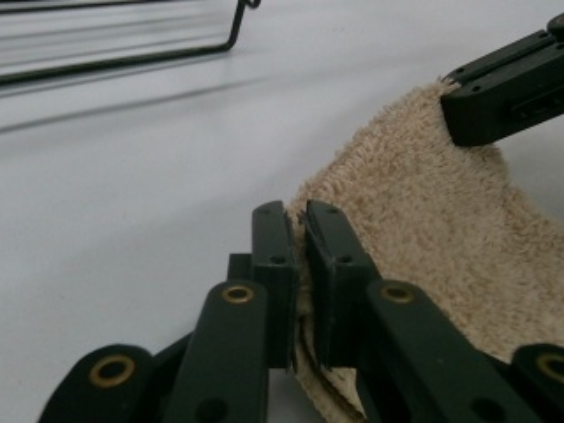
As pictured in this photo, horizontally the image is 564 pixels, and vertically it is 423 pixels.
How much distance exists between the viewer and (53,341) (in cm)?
11.1

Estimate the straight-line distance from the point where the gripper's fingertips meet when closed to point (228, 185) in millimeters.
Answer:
55

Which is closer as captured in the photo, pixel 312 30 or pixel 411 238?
pixel 411 238

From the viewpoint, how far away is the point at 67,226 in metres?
0.131

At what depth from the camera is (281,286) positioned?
7.9 centimetres

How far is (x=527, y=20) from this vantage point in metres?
0.339

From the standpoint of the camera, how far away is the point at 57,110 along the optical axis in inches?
6.13

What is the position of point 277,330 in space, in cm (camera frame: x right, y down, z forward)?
(-0.1, 2.5, 7.9)

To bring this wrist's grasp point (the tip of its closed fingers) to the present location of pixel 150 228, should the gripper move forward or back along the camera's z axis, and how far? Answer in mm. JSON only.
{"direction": "forward", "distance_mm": 25}

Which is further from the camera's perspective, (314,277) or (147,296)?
(147,296)

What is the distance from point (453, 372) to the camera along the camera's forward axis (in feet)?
0.172

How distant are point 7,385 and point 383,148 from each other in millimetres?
136

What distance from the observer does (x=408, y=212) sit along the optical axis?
137 mm

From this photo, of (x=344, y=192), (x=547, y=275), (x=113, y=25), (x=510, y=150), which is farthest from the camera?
(x=510, y=150)

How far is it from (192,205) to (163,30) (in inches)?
4.42

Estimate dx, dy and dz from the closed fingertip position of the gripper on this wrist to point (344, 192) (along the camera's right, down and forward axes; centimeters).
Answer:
(1.7, -1.3, 0.5)

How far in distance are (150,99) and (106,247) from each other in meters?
0.077

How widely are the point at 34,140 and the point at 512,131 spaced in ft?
0.603

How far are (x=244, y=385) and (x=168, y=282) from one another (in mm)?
88

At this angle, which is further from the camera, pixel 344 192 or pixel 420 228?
pixel 420 228

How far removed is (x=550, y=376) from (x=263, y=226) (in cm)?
6.0

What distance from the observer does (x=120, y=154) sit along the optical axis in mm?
153

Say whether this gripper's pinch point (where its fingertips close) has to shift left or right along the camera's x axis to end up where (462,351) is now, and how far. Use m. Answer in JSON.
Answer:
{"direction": "right", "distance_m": 0.024}

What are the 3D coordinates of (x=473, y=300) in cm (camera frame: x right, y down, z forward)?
(6.8, 3.2, 14.1)

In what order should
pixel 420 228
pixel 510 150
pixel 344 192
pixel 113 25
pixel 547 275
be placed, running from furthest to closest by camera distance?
pixel 510 150 > pixel 113 25 > pixel 547 275 > pixel 420 228 > pixel 344 192

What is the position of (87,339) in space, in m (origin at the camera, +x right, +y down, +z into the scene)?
(-0.060, 0.039, 0.114)

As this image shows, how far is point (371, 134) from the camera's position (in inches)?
5.40
